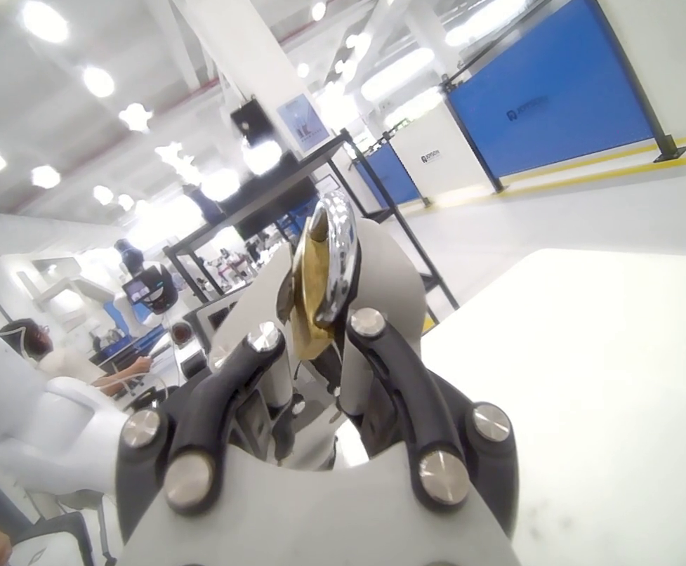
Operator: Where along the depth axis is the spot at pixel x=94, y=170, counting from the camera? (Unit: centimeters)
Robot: 514.7 cm
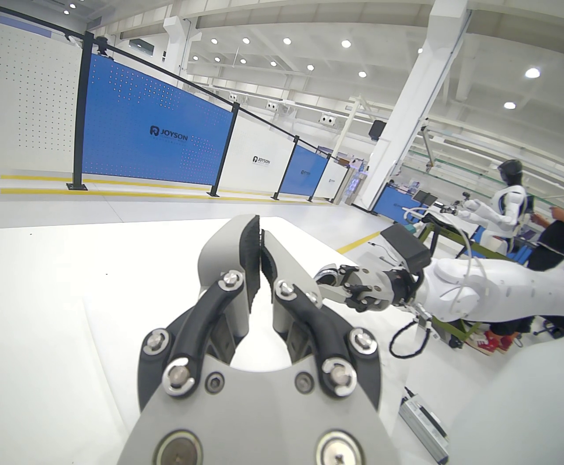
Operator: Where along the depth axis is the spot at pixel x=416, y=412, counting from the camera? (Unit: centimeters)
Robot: 90.1 cm
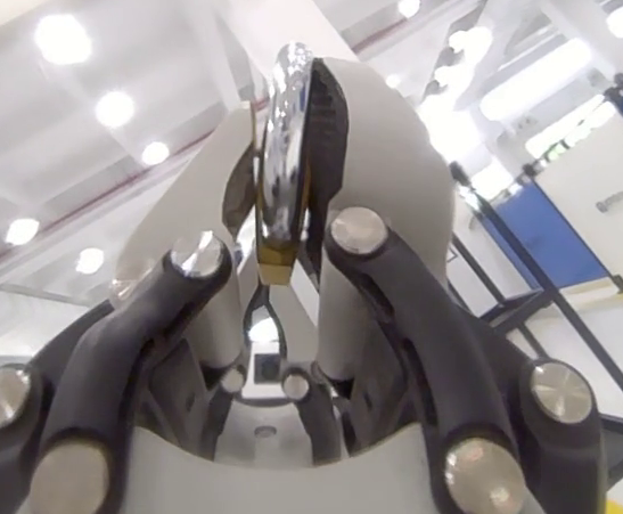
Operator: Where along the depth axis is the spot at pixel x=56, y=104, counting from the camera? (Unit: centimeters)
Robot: 468.6 cm
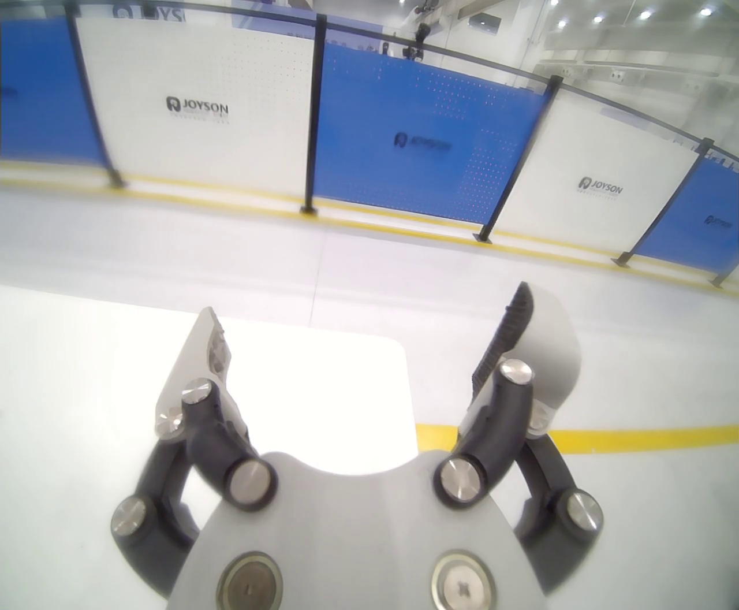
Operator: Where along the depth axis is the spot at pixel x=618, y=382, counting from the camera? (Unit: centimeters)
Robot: 135.4 cm
